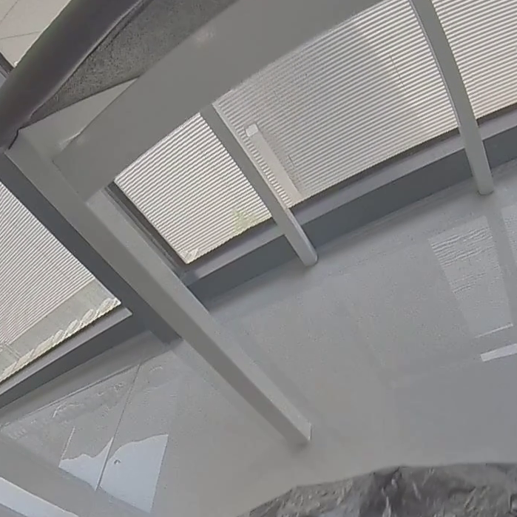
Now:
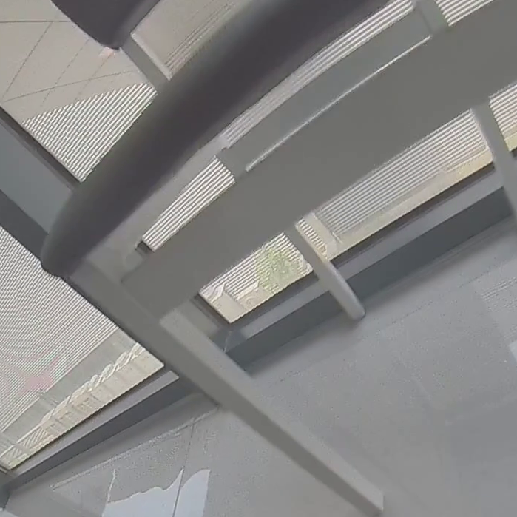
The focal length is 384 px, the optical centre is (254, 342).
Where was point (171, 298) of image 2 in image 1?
[99, 178]
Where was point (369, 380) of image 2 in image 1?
[313, 322]
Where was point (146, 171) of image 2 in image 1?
[79, 40]
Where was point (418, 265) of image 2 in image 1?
[376, 218]
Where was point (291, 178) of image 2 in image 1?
[213, 55]
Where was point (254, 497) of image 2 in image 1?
[190, 431]
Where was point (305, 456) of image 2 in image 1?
[229, 369]
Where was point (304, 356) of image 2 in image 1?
[254, 299]
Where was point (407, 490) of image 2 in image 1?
[336, 426]
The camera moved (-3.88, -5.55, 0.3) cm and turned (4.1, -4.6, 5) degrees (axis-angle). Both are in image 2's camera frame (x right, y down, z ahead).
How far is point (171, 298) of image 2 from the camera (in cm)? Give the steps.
Same point in image 1: (99, 178)
Lens distortion: too large to triangulate
Depth by eye ≈ 25.5 cm
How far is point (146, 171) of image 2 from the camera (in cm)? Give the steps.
Same point in image 1: (79, 40)
Lens distortion: too large to triangulate
Depth by eye ≈ 17.4 cm
